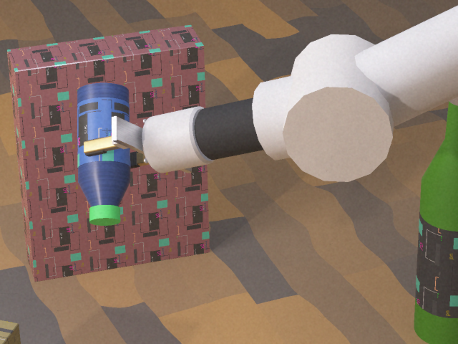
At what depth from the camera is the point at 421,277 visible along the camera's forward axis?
1723mm

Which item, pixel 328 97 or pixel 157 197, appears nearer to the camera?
pixel 328 97

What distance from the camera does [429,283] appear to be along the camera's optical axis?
1714 millimetres

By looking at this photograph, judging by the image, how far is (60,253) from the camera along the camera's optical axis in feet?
6.090

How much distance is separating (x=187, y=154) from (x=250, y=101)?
0.080 metres

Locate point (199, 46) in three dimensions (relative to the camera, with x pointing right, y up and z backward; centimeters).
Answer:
(-3.3, 13.8, -177.4)

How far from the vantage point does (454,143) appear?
1643 mm

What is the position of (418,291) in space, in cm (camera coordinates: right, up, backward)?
(20.4, -12.9, -174.0)

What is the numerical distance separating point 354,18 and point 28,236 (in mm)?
802

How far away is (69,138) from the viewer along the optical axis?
178.6cm

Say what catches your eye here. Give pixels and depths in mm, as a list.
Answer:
- bottle (108,167): 1549 mm

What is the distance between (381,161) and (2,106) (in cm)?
93.7

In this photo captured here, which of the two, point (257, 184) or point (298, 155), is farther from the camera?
point (257, 184)

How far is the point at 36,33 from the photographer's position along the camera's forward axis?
8.010 feet

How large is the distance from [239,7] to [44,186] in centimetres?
78.5

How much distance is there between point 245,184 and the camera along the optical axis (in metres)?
2.048

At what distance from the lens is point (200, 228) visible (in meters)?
1.892
